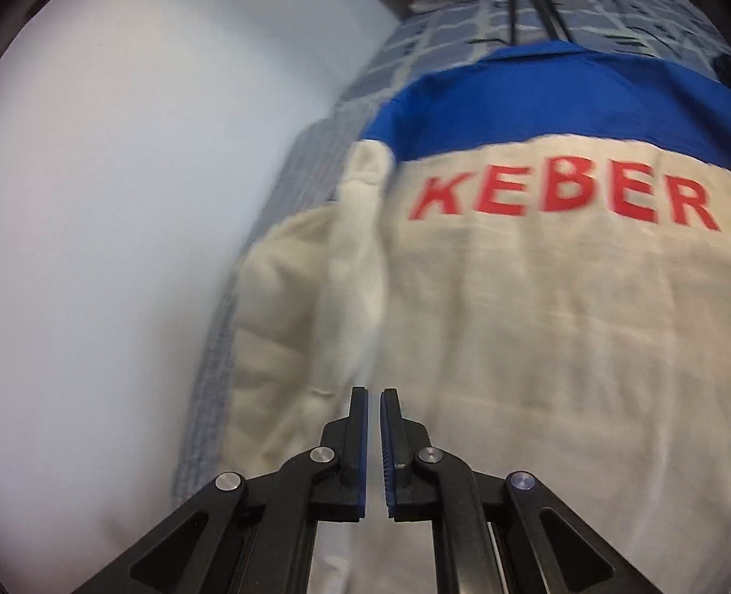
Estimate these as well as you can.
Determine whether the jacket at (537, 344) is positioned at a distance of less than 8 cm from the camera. nope
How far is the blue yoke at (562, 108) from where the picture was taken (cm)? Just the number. 22.3
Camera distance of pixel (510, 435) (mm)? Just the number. 150
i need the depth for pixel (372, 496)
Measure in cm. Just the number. 18.0
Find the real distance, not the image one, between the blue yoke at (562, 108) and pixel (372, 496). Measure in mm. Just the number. 401
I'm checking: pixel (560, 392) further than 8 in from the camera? nope
